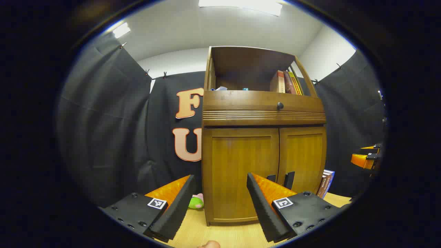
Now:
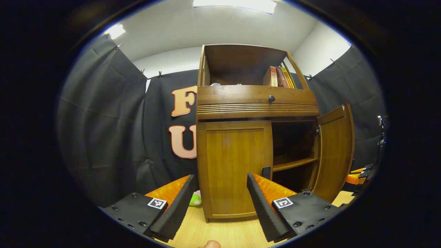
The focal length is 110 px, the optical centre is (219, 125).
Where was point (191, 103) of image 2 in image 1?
[195, 106]
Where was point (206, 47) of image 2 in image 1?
[212, 48]
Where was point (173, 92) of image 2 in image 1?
[177, 94]
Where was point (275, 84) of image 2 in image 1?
[282, 90]
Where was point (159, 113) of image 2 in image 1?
[163, 115]
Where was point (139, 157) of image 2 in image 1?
[141, 159]
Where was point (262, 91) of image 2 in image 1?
[270, 97]
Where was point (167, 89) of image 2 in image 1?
[172, 90]
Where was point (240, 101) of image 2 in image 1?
[248, 108]
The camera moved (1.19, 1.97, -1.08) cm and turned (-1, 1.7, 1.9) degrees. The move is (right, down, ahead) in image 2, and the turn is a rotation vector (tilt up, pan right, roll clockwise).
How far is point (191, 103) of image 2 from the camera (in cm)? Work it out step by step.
In image 1: (195, 106)
Lens distortion: too large to triangulate
Estimated depth: about 96.2 cm
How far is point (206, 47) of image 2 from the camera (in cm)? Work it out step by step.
In image 1: (212, 48)
Lens distortion: too large to triangulate
Estimated depth: about 56.8 cm
